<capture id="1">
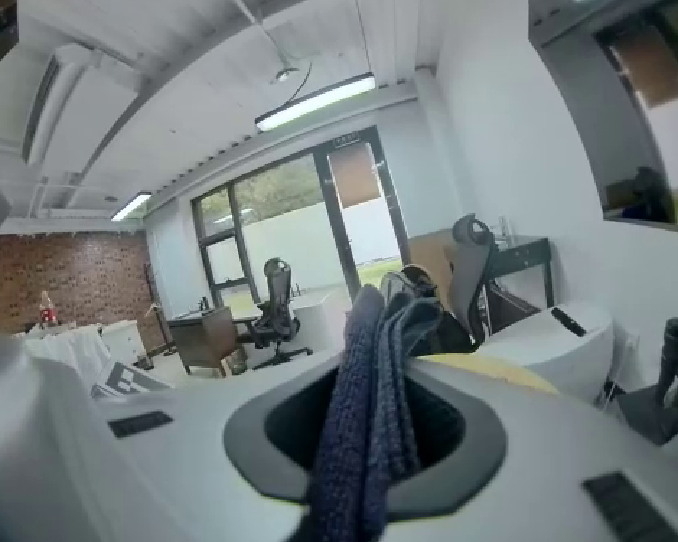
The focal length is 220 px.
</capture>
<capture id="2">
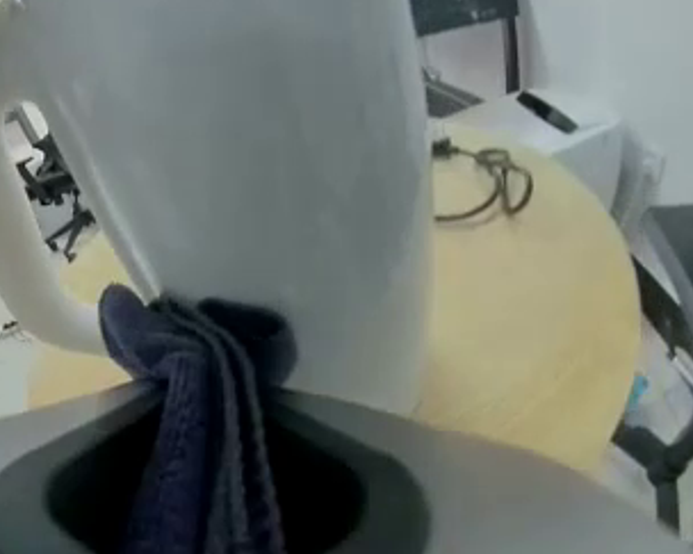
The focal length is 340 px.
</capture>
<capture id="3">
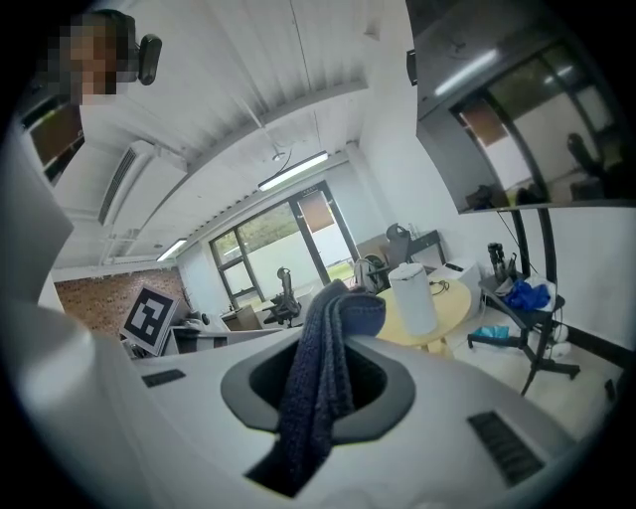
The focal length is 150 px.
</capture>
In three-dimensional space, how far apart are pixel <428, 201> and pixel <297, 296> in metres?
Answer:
2.42
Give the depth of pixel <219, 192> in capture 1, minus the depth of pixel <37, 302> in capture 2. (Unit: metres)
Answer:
3.23
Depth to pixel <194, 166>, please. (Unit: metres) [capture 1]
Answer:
2.90
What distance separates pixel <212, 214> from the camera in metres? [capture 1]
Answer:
3.45
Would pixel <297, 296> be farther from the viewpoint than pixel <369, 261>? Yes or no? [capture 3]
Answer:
yes
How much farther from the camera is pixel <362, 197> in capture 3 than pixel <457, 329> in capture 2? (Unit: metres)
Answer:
2.62
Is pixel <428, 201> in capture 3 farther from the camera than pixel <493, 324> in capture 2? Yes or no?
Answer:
yes
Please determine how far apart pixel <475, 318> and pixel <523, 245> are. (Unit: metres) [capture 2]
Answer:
0.09
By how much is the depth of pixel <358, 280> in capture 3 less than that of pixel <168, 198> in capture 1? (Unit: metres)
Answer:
1.65
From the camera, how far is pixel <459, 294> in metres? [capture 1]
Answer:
1.14
